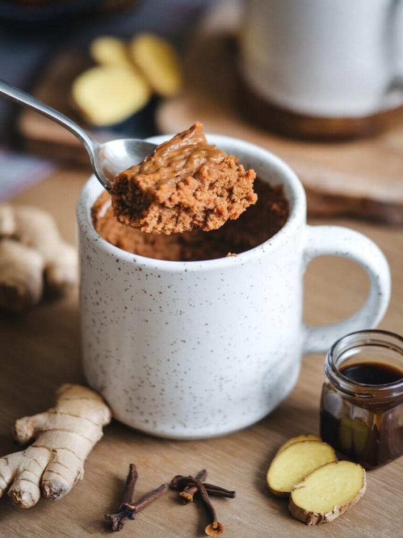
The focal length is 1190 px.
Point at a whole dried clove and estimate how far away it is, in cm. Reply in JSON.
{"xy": [127, 501], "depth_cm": 40.9}
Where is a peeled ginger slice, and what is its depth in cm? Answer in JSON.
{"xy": [328, 492], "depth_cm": 40.6}
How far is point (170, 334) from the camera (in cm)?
40.6
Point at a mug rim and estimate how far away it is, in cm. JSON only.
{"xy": [215, 262], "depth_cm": 39.3}
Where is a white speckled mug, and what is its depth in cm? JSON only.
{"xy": [210, 318], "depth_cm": 40.3}
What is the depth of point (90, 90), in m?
0.586
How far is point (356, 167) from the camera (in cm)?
56.3
